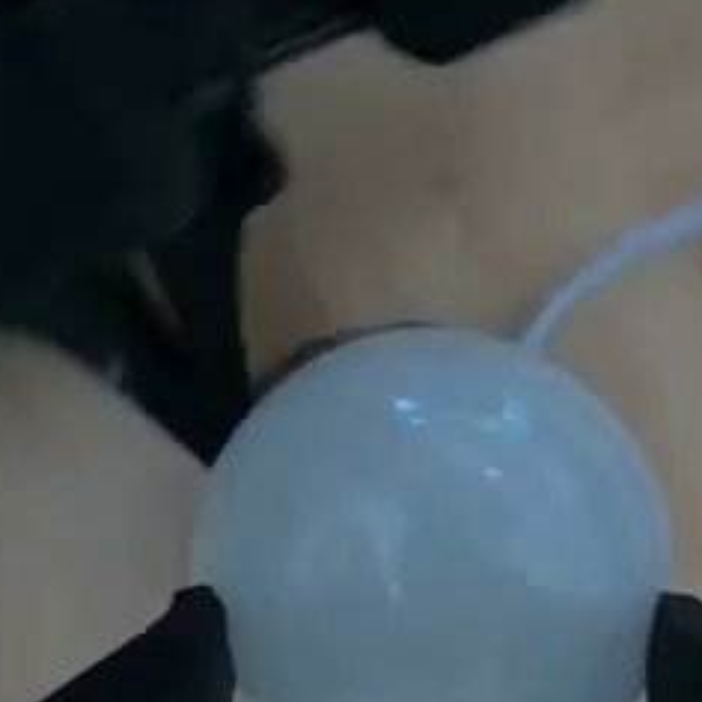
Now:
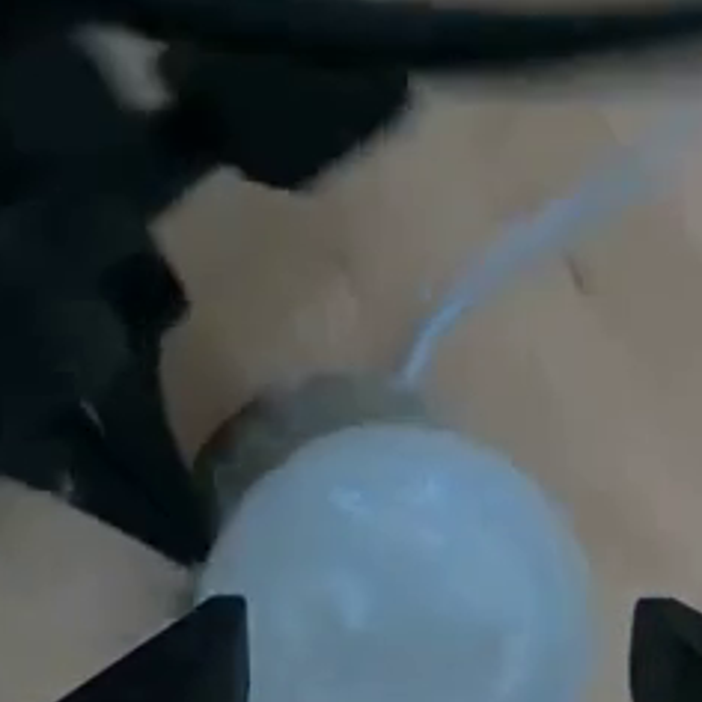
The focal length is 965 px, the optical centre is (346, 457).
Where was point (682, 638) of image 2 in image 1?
on the gripper
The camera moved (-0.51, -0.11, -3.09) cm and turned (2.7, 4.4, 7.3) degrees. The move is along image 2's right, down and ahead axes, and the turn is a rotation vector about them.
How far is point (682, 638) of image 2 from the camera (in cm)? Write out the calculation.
Same point in image 1: it moves with the camera, so can't triangulate
Depth ≈ 9.1 cm
